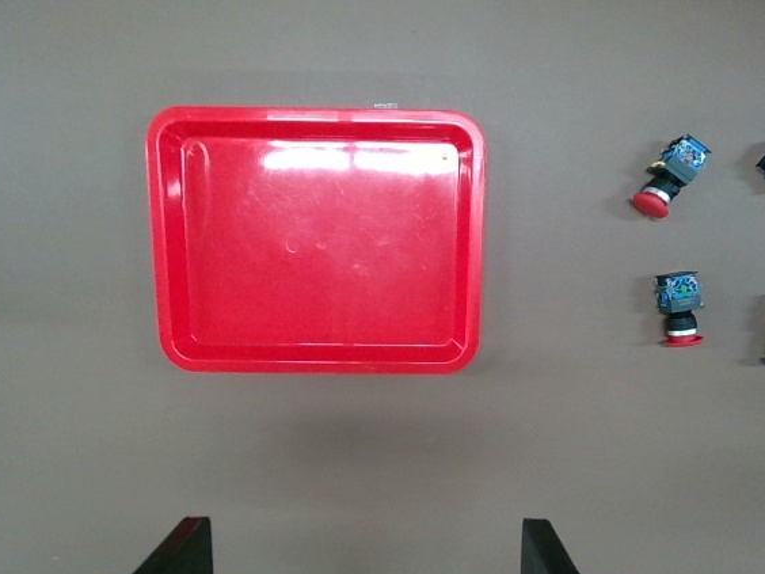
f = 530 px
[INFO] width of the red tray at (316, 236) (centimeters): 33.0
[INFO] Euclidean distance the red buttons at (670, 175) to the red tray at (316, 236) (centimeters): 36.6
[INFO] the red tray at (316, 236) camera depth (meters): 0.553
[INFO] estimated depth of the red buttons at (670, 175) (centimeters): 52.7
